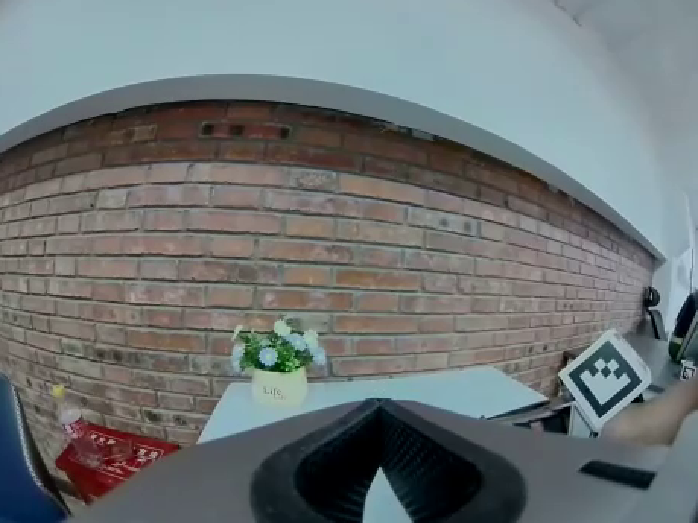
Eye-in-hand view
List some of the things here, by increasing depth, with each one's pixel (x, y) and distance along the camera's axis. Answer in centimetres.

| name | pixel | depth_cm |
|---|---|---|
| potted white flower plant | [277, 361] | 41.8 |
| white side table | [484, 391] | 55.9 |

